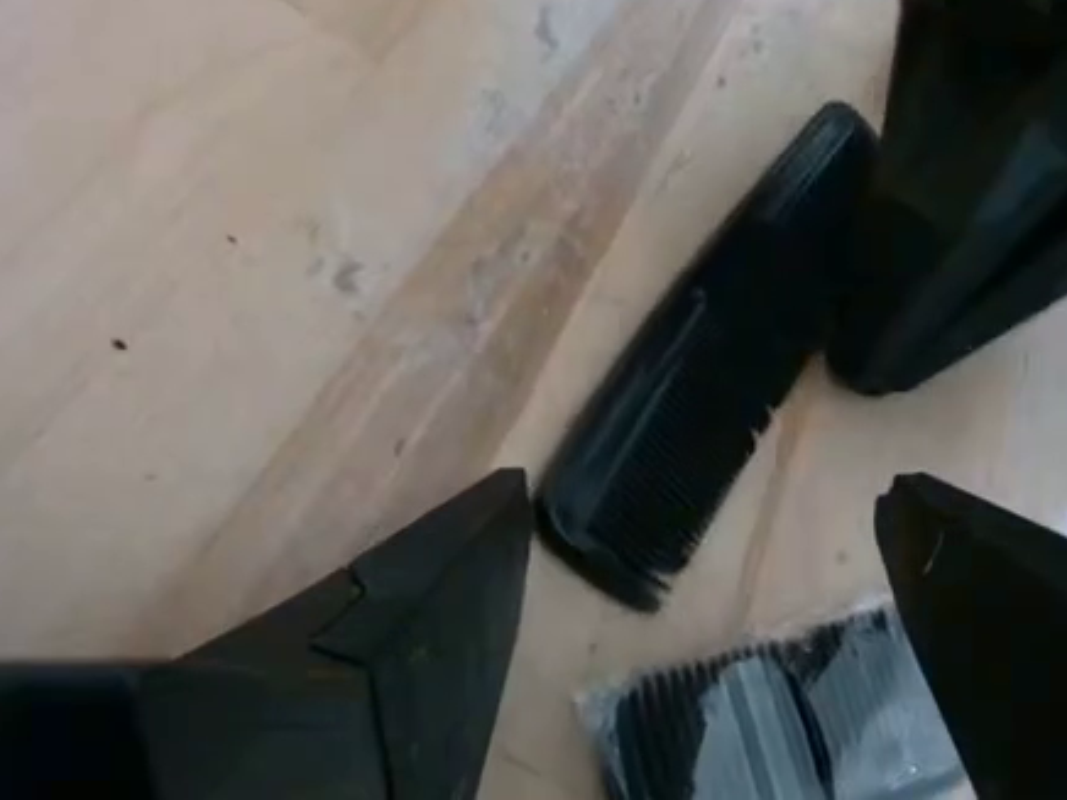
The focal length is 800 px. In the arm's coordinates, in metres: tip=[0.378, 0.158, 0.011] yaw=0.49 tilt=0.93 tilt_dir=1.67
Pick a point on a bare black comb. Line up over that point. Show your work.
Bare black comb: pixel (659, 444)
Going straight down, the gripper lands at: (647, 530)
Offset right in the image ≈ 0.002 m
Offset up in the image ≈ 0.014 m
Image right, in the arm's axes = (cos(yaw), sin(yaw)) = (cos(0.49), sin(0.49)) = (0.882, 0.471)
Image up, in the arm's axes = (-sin(yaw), cos(yaw)) = (-0.471, 0.882)
Move = offset right · image right + offset up · image up = 0.002 · (0.882, 0.471) + 0.014 · (-0.471, 0.882) = (-0.005, 0.013) m
Target = tip + move = (0.378, 0.158) + (-0.005, 0.013) = (0.373, 0.171) m
Distance to move = √((-0.005)² + 0.013²) = 0.014 m
Lined up already (within 0.02 m)? 0.014 < 0.02, so yes
